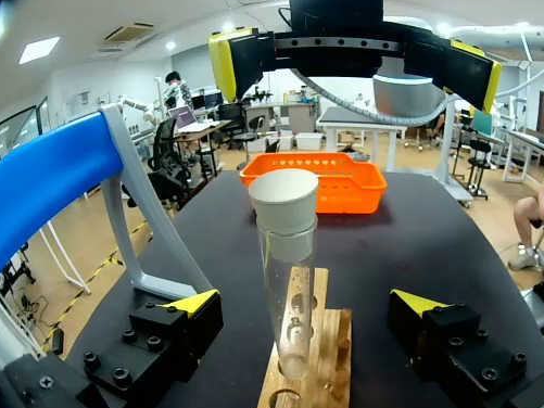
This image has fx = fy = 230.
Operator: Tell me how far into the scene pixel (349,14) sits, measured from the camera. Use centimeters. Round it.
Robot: 11 centimeters
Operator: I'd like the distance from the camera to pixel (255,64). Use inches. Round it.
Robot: 5 inches
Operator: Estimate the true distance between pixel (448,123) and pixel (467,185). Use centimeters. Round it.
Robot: 74 centimeters
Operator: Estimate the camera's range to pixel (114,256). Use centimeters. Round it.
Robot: 166 centimeters
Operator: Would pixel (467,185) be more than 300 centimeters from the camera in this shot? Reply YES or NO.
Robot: NO
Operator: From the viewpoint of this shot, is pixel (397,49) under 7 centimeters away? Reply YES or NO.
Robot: NO
